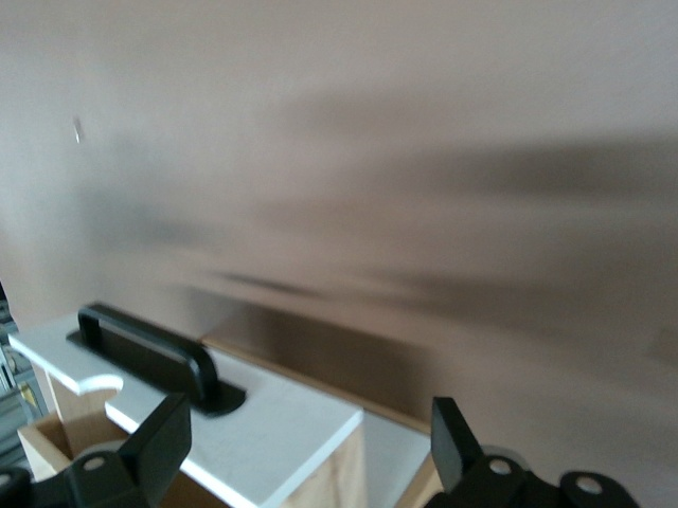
**Question:** Give me the range from the camera to the panel at (266, 422). Report lengths in millimetres.
**Answer:** 243mm

**Question:** Give me the range from the camera to point (646, 400). Report lengths in millimetres.
**Answer:** 243mm

**Question:** Give me the range from the camera to point (282, 230). Report lengths in millimetres.
**Answer:** 384mm

**Question:** Give me the range from the camera to point (324, 29). Report lengths in millimetres.
**Answer:** 296mm

**Question:** Give me the range from the camera to point (88, 191). Report lengths in millimetres.
**Answer:** 597mm

**Question:** Give me the range from the camera to point (135, 487). Report lengths in millimetres.
**Answer:** 96mm

**Question:** How far is the panel at (266, 422) from point (30, 146)? Report lengths in millimetres.
**Answer:** 700mm

**Question:** How long would a straight line from point (135, 487) to point (324, 29) be? Report lengths in millimetres.
**Answer:** 299mm

